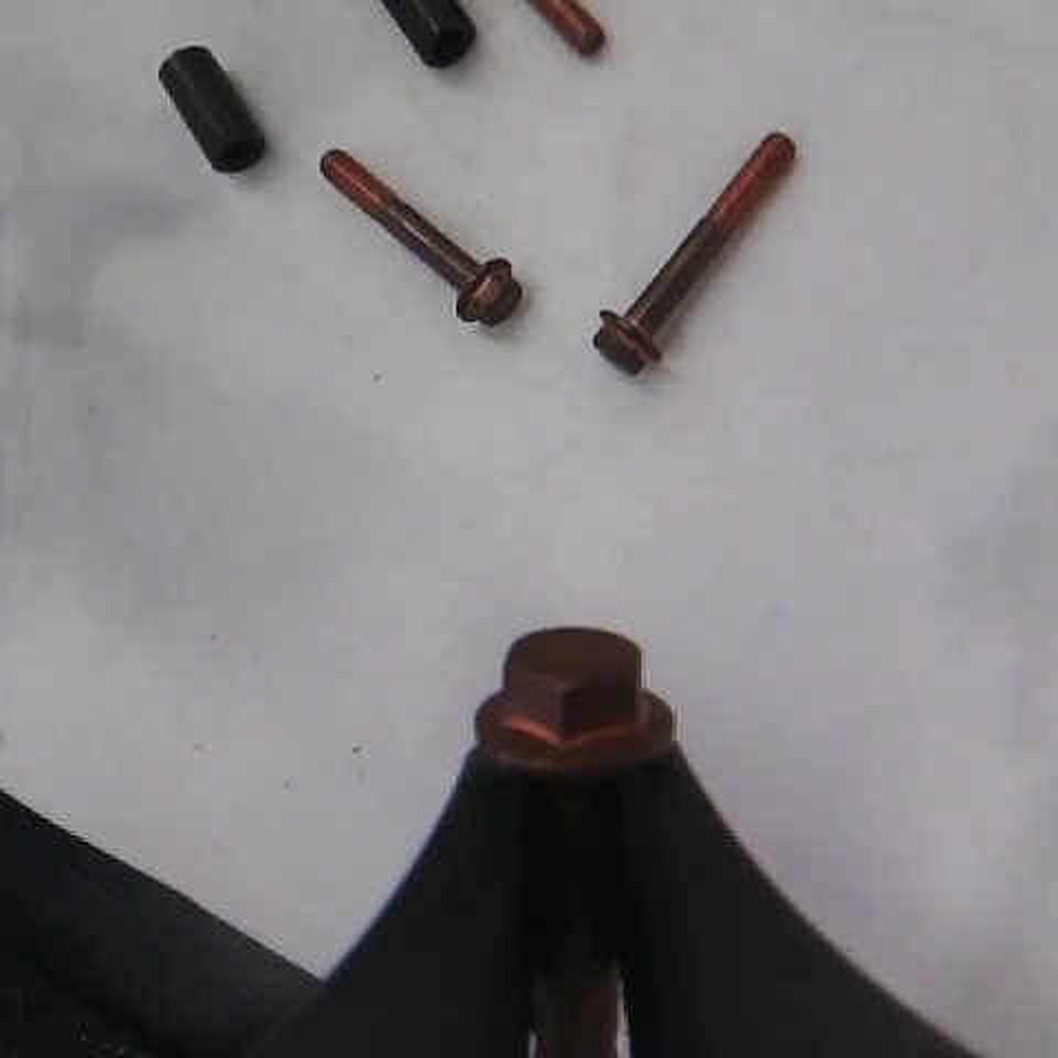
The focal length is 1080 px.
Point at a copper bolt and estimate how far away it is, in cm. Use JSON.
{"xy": [574, 710], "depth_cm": 10.3}
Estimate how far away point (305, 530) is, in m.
0.32
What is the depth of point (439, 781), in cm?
30.2
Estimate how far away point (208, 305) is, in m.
0.33
